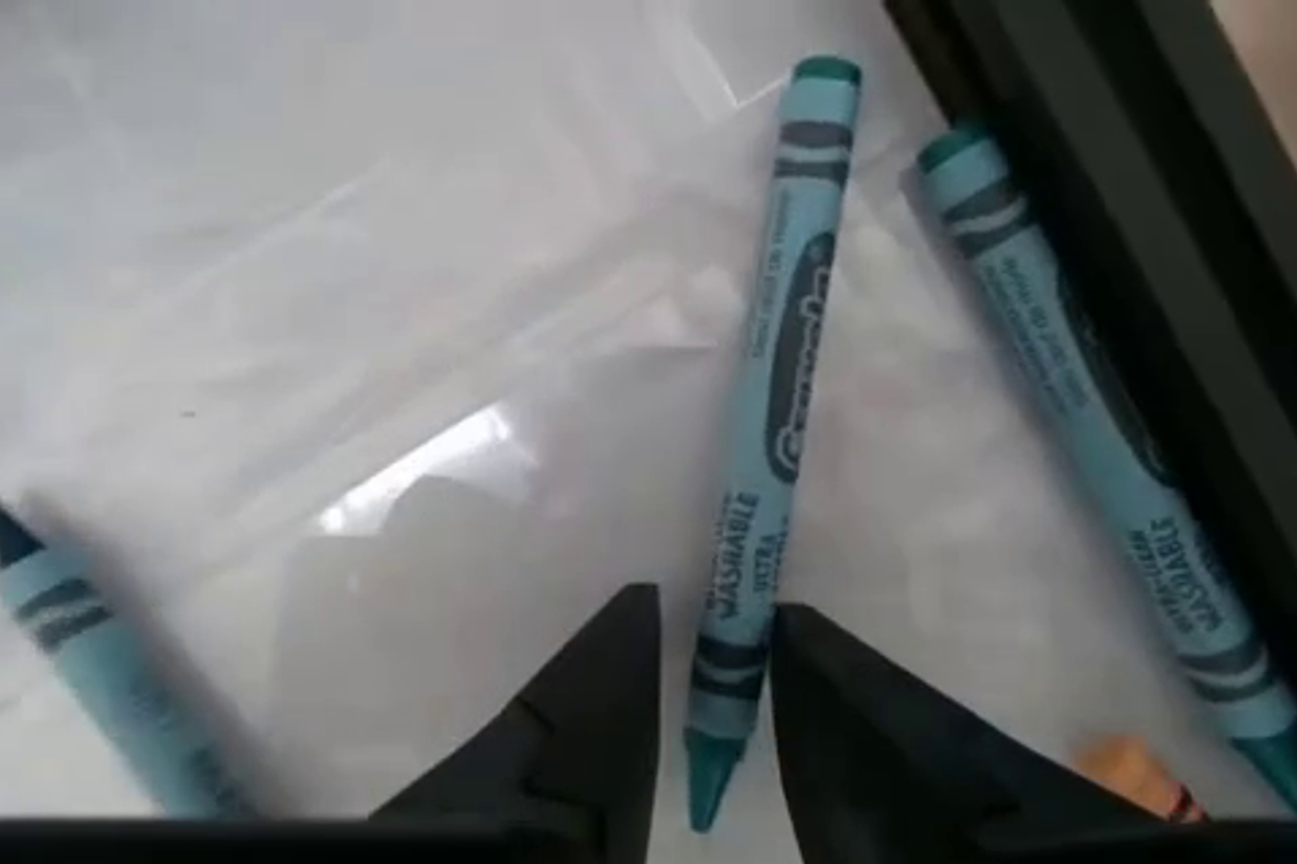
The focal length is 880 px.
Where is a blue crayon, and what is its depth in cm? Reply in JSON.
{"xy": [819, 106], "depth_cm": 10.4}
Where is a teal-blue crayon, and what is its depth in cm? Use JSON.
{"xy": [90, 645], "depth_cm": 11.2}
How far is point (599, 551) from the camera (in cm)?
11.6
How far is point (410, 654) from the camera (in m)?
0.117
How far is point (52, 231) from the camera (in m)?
0.117
